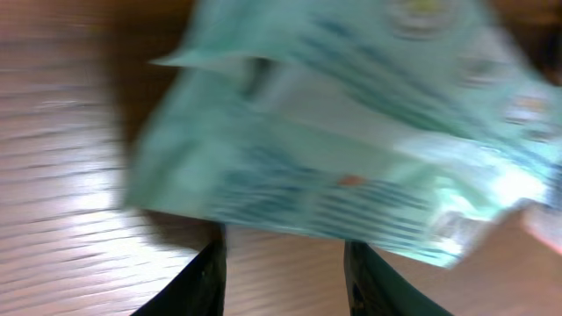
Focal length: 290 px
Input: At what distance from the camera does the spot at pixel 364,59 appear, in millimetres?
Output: 82 millimetres
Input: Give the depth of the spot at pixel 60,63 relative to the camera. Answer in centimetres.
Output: 6.5 centimetres
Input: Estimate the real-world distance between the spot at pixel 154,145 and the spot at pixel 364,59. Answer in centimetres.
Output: 6.4 centimetres
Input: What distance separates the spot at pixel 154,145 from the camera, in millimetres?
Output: 78 millimetres
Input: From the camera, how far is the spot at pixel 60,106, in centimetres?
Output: 6.8 centimetres
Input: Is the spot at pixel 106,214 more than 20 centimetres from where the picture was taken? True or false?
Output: false
